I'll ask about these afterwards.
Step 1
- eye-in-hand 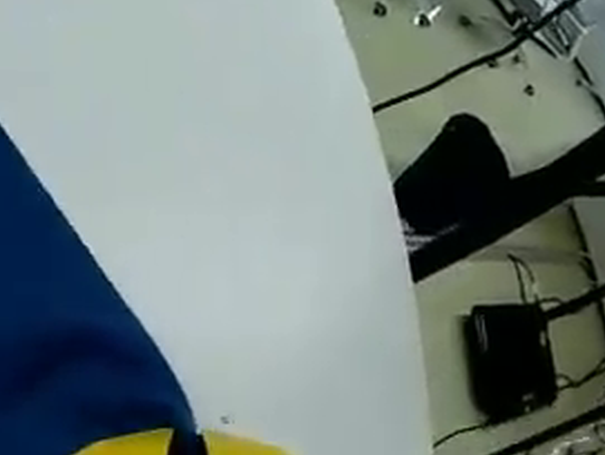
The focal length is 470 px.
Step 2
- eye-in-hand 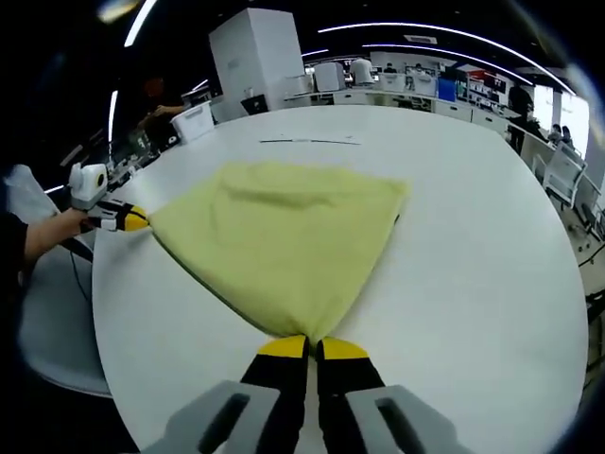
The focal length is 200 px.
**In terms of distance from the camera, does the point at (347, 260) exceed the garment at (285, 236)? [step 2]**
no

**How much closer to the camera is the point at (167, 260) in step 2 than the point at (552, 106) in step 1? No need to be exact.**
252 cm

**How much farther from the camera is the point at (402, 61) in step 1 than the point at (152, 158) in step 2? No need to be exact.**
76 cm

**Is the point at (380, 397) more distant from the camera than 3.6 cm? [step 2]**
yes

